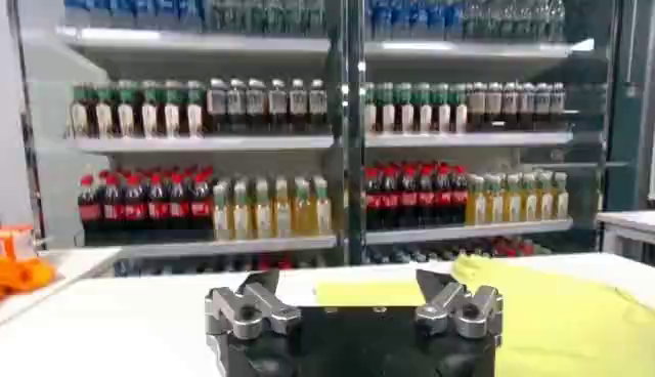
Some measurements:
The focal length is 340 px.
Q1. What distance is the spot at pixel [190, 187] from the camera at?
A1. around 117.8 centimeters

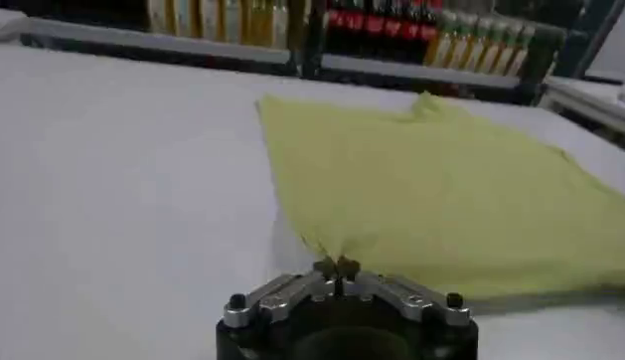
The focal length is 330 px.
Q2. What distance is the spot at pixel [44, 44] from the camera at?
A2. around 114.9 centimeters

